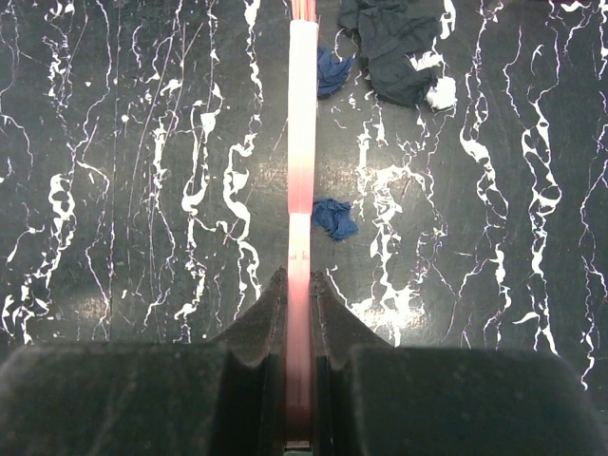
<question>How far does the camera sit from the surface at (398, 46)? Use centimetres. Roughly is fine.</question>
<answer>Somewhere near 32 centimetres.</answer>
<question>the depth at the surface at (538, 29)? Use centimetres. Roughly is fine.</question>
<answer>Depth: 33 centimetres.</answer>
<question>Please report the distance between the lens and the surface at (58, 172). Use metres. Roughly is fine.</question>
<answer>It's roughly 0.35 metres from the lens.</answer>
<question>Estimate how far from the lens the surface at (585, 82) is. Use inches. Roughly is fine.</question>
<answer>13 inches.</answer>
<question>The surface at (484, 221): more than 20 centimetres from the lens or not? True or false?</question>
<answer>True.</answer>
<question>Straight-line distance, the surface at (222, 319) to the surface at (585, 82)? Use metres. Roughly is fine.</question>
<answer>Best guess: 0.39 metres.</answer>
